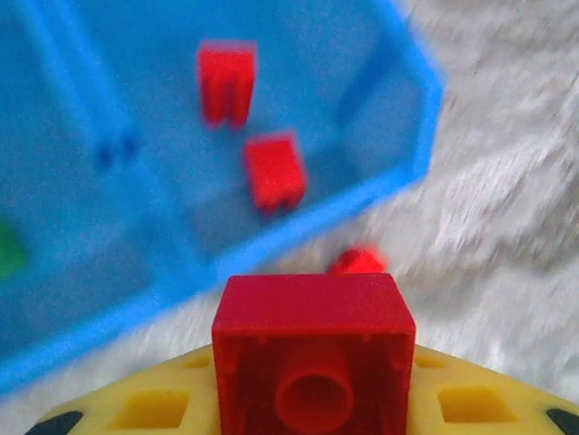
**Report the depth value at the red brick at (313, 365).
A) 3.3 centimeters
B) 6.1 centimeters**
B

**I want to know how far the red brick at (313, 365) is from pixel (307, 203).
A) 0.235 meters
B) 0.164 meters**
A

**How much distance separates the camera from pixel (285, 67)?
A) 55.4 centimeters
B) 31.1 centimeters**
B

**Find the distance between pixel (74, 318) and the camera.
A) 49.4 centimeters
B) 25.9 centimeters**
B

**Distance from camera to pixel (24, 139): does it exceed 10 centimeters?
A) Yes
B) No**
A

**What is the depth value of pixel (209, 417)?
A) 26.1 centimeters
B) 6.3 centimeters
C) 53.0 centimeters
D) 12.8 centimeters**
B

